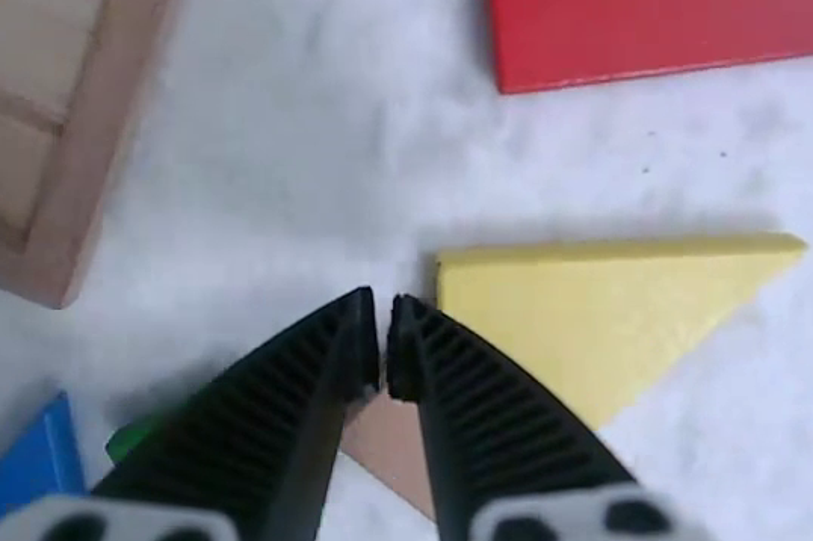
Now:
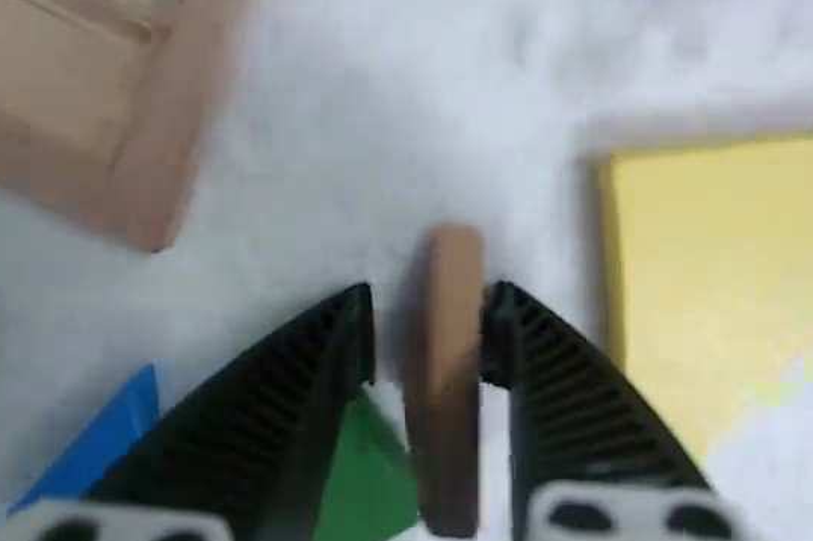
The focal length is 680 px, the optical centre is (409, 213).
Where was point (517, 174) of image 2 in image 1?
[380, 251]
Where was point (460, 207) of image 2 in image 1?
[335, 277]
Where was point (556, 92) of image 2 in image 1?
[408, 188]
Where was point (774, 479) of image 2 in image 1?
hidden
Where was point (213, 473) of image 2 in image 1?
on the gripper
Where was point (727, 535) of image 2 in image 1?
on the gripper
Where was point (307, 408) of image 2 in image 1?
on the gripper
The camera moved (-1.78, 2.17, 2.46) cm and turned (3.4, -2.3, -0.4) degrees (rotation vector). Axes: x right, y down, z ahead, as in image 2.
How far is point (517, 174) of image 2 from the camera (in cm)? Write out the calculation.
Same point in image 1: (380, 251)
Lens distortion: small
Without the rotation = (380, 251) rotated by (-3.4, 2.3, 0.4) degrees = (407, 292)
Shift in y = 292 - 174 = 118 px
Pixels from centre = 292 - 213 = 79 px
Depth = (focal length * move down - pixels from centre * move ahead) / shift = (680 * 2.17 - 79 * 2.46) / 118 = (1475.6 - 194.34) / 118 = 1281.26 / 118 = 10.9 cm
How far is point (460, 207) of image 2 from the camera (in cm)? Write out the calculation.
Same point in image 1: (335, 277)
Lens distortion: small
Without the rotation = (335, 277) rotated by (-3.4, 2.3, 0.4) degrees = (361, 317)
Shift in y = 317 - 207 = 110 px
Pixels from centre = 317 - 213 = 104 px
Depth = (focal length * move down - pixels from centre * move ahead) / shift = (680 * 2.17 - 104 * 2.46) / 110 = (1475.6 - 255.84) / 110 = 1219.76 / 110 = 11.1 cm
